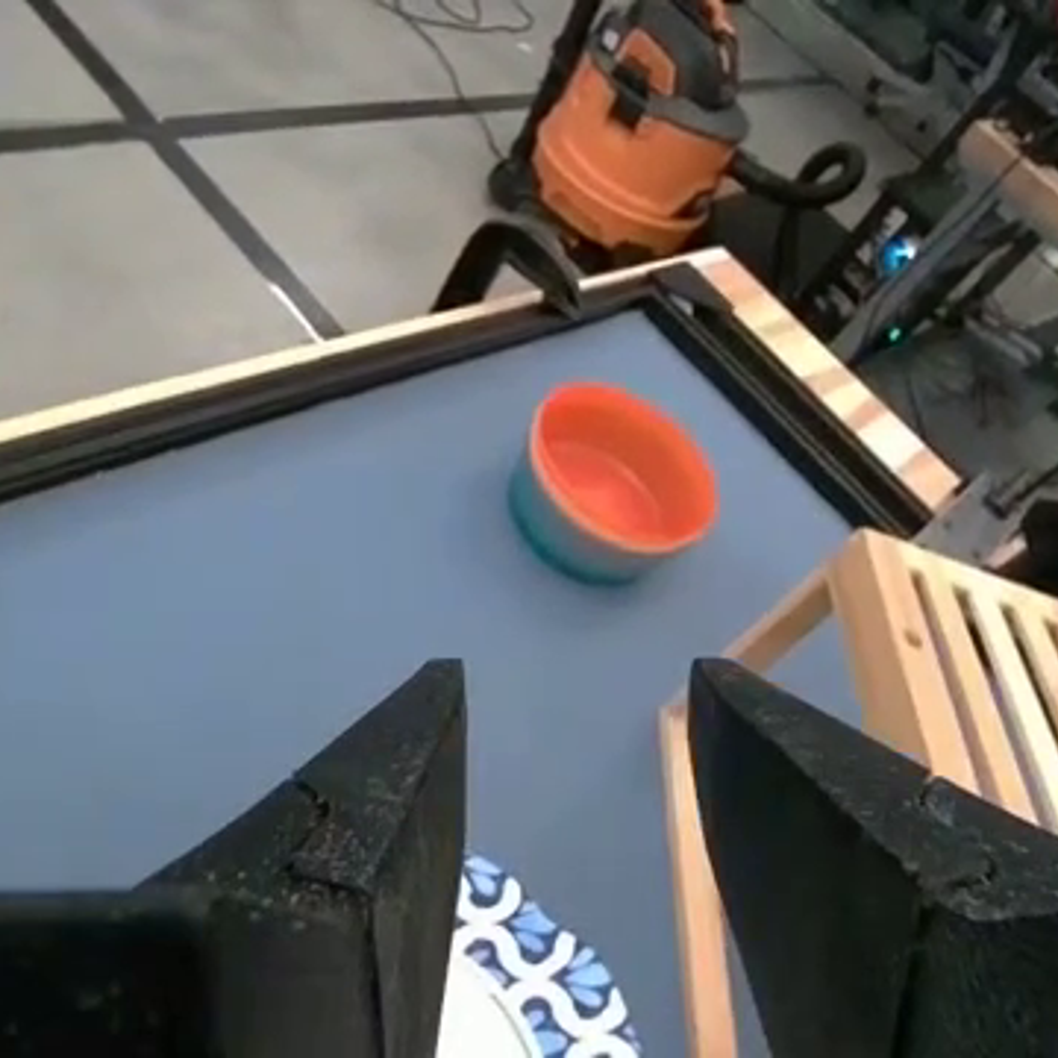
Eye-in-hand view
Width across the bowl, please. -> I'd put it at 4.6 inches.
